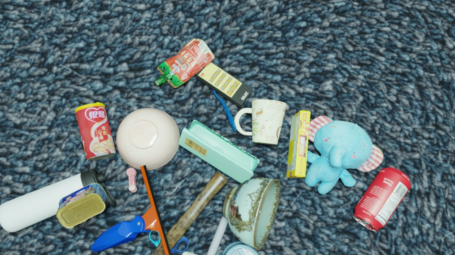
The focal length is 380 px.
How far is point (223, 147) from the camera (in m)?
0.83
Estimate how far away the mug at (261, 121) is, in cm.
89.6
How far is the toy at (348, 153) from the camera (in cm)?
87.5
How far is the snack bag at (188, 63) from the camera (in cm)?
91.1
